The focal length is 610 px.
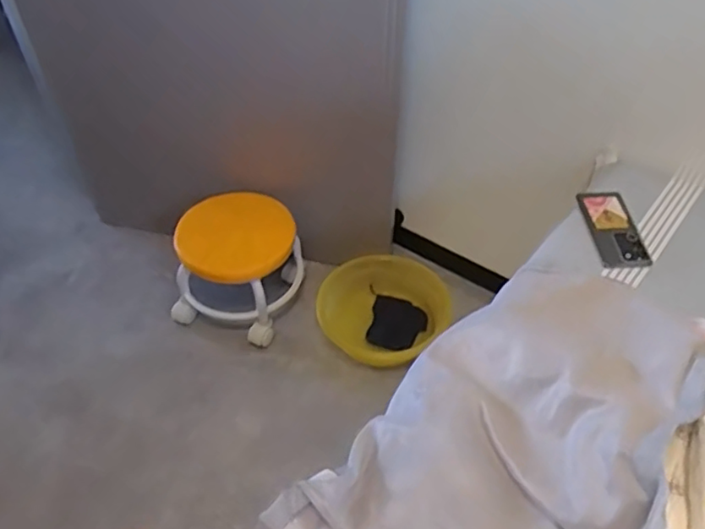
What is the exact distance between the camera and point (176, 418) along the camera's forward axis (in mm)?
1274

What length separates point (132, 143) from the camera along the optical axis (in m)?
1.626

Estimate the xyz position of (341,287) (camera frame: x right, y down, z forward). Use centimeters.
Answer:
(-2.5, 5.5, 143.3)

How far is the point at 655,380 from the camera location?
0.646m

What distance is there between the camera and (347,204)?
1.445m

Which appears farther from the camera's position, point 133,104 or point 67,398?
point 133,104

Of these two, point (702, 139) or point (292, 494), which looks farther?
point (702, 139)

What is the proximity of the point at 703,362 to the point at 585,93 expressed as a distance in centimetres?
82.6

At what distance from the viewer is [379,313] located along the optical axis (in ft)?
4.651

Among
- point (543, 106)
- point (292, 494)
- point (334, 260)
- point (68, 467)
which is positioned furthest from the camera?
point (334, 260)

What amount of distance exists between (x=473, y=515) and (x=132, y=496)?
2.574 feet

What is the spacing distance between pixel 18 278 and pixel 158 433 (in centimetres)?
57.8

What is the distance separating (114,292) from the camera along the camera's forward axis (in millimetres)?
1479

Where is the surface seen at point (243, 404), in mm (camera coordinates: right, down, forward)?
(-229, 295, 1285)

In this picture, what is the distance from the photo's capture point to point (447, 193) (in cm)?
148.0

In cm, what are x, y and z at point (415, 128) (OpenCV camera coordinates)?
(14.9, -32.4, 144.7)

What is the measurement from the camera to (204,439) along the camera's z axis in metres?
1.246

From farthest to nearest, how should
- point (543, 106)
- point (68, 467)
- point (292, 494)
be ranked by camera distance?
point (543, 106) > point (68, 467) > point (292, 494)

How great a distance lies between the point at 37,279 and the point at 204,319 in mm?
452

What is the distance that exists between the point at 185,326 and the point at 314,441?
41.3 cm

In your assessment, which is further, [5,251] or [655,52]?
[5,251]

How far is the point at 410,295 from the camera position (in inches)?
56.25

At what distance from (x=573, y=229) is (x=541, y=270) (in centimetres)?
12.9
